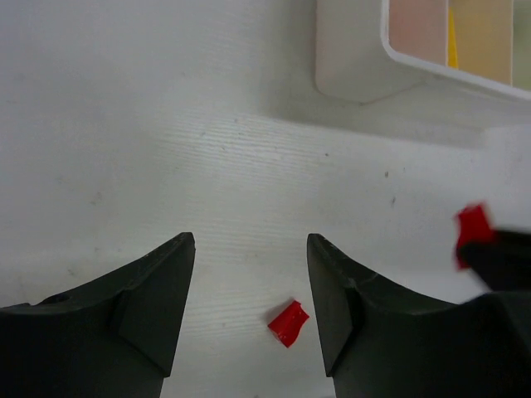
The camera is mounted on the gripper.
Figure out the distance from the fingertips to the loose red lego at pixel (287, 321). 13 cm
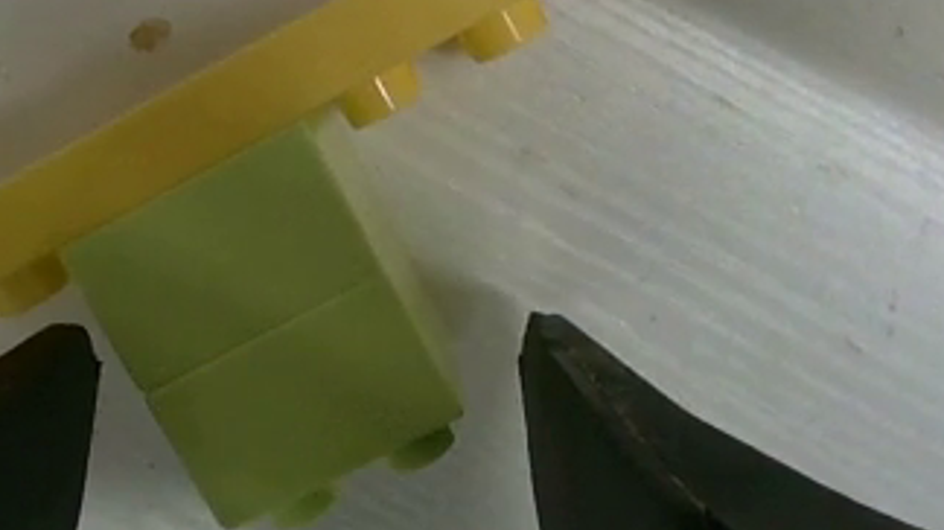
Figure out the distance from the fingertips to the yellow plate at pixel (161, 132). 4 cm
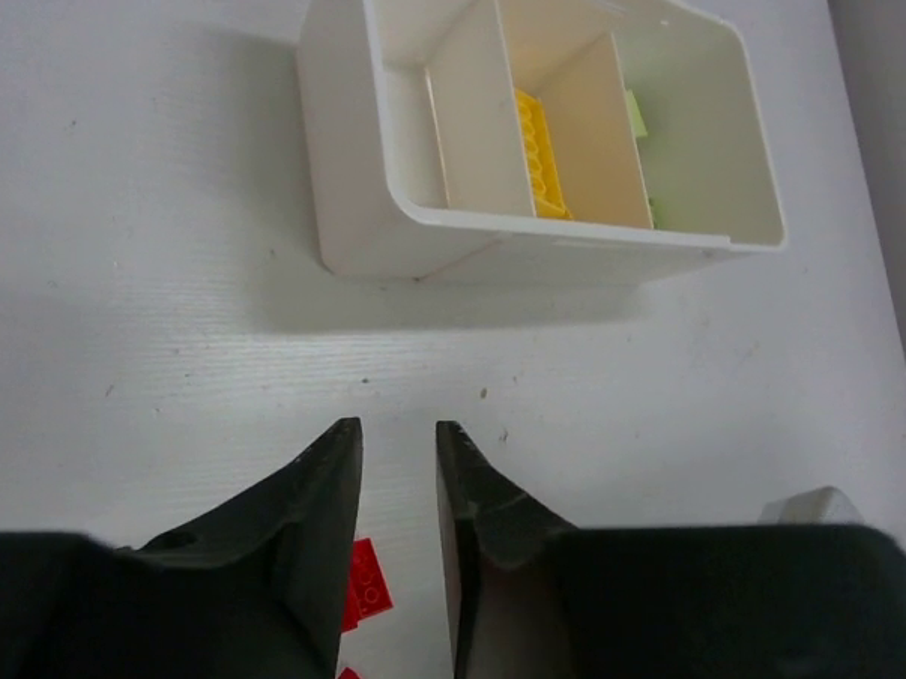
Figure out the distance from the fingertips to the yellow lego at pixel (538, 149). 25 cm
